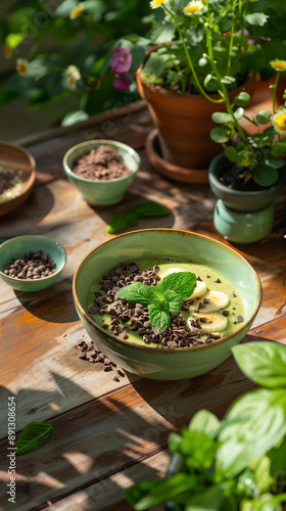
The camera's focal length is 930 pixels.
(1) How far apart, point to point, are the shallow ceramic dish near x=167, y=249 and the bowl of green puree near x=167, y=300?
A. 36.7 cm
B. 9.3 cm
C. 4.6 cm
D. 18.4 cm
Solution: B.
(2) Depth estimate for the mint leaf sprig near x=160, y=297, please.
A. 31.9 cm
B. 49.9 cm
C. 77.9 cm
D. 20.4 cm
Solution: C.
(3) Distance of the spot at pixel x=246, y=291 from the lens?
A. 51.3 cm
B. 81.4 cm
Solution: B.
